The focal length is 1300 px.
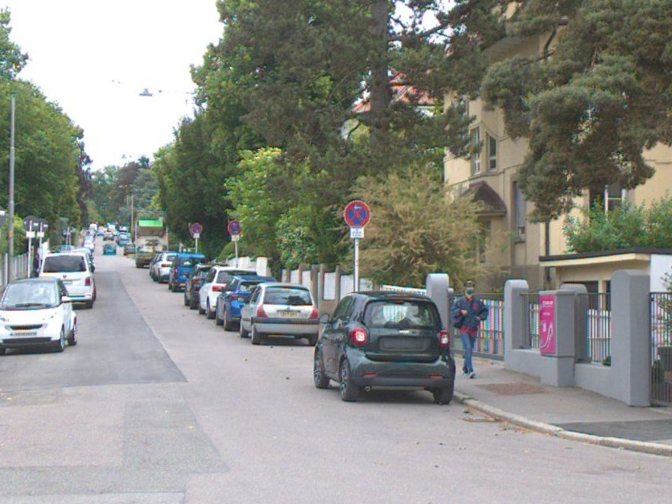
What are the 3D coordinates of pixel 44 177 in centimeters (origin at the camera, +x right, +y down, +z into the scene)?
(-1449, -353, 6445)

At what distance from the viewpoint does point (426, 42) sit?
4063 cm

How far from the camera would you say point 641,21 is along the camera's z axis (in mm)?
16870

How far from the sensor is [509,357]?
77.5ft

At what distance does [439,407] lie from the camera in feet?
61.5

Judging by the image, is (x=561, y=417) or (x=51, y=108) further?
(x=51, y=108)

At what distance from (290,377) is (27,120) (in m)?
45.7

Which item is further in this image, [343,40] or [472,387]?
[343,40]

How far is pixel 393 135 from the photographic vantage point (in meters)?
38.1

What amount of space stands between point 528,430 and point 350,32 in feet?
78.2

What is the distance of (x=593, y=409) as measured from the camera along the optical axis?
58.5ft

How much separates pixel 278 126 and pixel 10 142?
29021mm

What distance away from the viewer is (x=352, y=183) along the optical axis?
3723 centimetres

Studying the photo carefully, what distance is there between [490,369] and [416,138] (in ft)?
47.4

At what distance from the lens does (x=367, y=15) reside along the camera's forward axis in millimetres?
39278

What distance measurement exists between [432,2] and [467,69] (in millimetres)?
3626

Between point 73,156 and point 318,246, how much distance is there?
101ft

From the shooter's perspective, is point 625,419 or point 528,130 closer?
point 625,419

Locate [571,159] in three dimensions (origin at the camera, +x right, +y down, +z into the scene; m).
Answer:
(3.17, -1.19, 17.55)

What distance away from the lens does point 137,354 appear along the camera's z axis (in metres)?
27.7

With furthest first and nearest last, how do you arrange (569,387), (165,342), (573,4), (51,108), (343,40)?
(51,108) > (343,40) > (165,342) > (569,387) > (573,4)

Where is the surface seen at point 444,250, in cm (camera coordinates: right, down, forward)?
(290, -2, 3470)

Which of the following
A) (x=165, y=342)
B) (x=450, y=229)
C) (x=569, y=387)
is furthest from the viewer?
(x=450, y=229)
